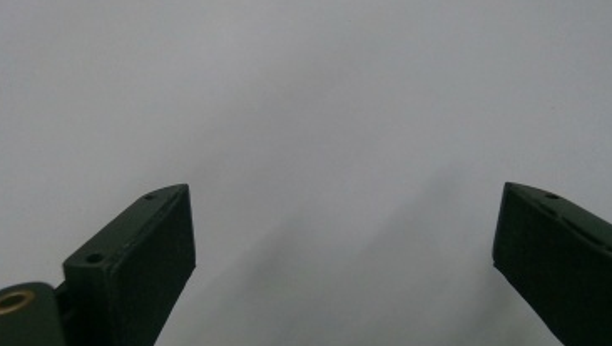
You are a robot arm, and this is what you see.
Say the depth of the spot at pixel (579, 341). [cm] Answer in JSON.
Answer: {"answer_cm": 7.1}
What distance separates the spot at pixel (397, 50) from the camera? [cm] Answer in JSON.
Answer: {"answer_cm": 15.5}
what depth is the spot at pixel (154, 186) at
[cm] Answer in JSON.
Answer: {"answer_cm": 14.8}
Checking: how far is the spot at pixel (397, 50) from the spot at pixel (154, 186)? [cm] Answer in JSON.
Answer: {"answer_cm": 11.6}
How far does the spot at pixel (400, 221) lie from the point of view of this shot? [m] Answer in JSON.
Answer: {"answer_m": 0.125}
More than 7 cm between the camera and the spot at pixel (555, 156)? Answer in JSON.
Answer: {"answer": true}
